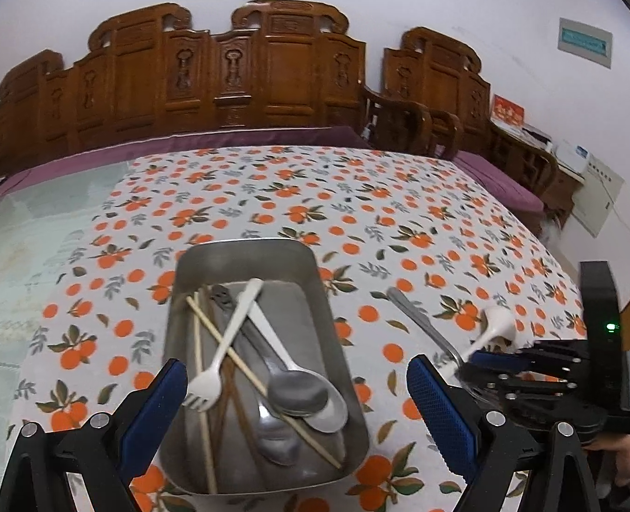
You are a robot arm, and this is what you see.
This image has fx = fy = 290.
Query: depth of the metal tray @ (251, 248) relative to the white plastic fork @ (227, 335), how much more
Reply in plain English.
Result: In this image, the metal tray @ (251, 248) is behind the white plastic fork @ (227, 335) by roughly 0.047 meters.
Query: Who's closer to the camera, the point at (171, 377) or the spoon @ (495, 322)? Reply in plain English.
Result: Of the point at (171, 377) and the spoon @ (495, 322), the camera is closer to the point at (171, 377).
Query: depth from camera for the point at (361, 227)
Reply in plain English.
Result: The distance from the camera to the point at (361, 227) comes out to 0.400 meters.
